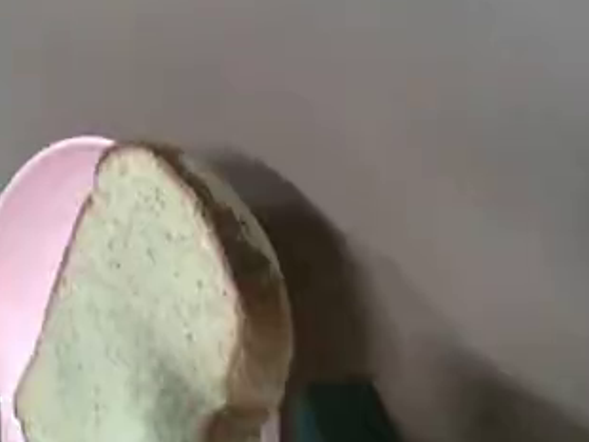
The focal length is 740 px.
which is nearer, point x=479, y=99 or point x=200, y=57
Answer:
point x=479, y=99
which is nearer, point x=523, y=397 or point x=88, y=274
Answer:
point x=523, y=397
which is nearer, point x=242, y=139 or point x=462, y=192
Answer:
point x=462, y=192
